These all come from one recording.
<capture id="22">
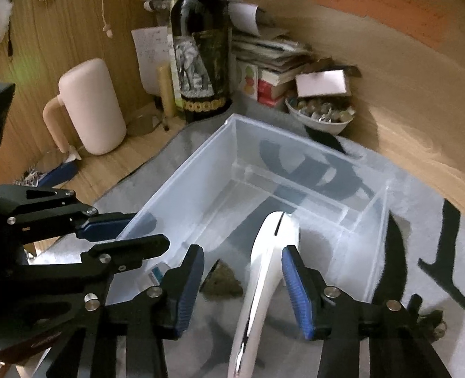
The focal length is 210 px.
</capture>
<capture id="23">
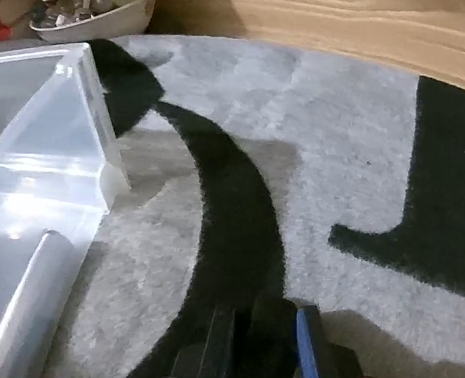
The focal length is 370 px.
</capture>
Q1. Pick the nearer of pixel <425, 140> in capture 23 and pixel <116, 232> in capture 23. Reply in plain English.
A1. Going with pixel <116, 232> in capture 23.

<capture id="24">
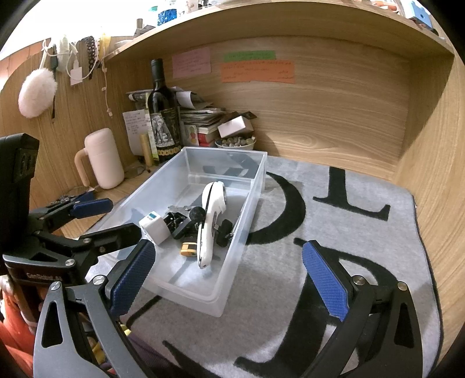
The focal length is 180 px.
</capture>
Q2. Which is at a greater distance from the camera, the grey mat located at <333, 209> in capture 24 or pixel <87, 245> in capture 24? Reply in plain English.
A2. My answer is the grey mat located at <333, 209> in capture 24.

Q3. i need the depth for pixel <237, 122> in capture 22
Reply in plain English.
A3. Looks like 203 millimeters.

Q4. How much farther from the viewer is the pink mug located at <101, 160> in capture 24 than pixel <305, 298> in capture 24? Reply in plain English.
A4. Close to 196 millimeters.

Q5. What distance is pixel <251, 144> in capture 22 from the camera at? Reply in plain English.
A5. Close to 214 millimeters.

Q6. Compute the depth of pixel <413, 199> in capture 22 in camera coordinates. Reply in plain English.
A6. 219 millimeters.

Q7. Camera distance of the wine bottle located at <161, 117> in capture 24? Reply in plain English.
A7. 364 millimeters from the camera.

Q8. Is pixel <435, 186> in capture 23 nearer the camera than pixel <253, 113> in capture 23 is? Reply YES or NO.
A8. YES

